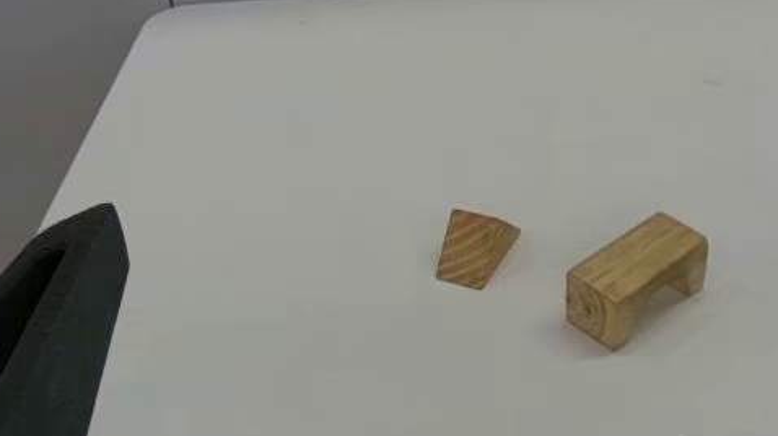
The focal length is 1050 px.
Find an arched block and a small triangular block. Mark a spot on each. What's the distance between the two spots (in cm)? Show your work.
Arched block: pixel (637, 279), depth ≈ 44.4 cm
Small triangular block: pixel (474, 251), depth ≈ 49.3 cm
Offset in the image plane ≈ 6.9 cm
Depth offset = 49.3 - 44.4 = 4.9 cm
Distance = √(offset in the image plane² + depth offset²) = √(6.9² + 4.9²) = 8.5 cm
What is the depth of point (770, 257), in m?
0.494
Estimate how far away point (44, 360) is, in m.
0.095
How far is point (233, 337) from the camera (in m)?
0.479
